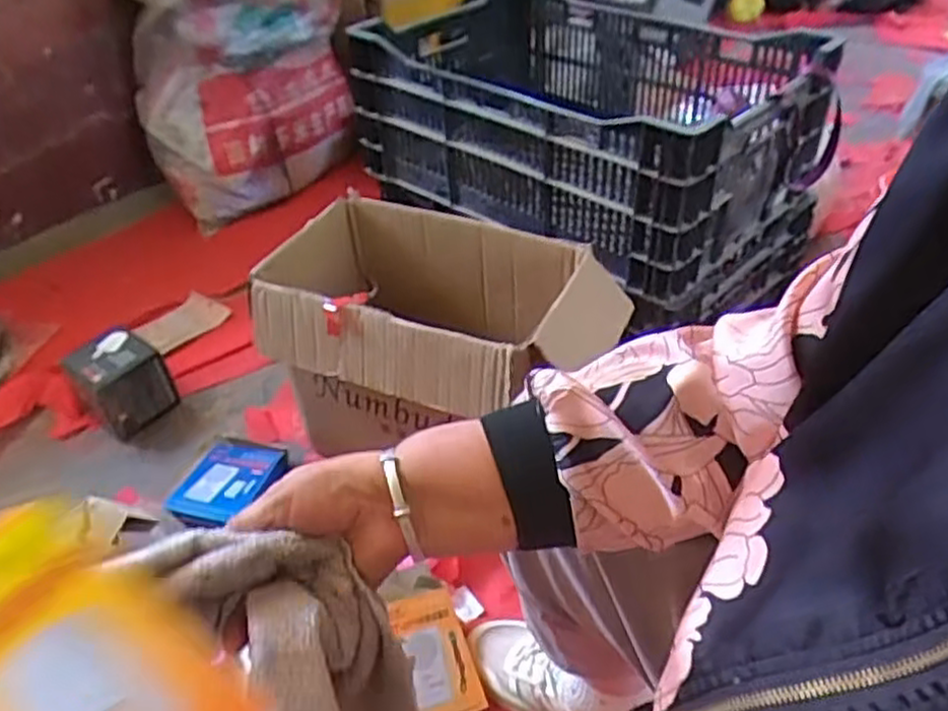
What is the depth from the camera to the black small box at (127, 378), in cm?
116.7
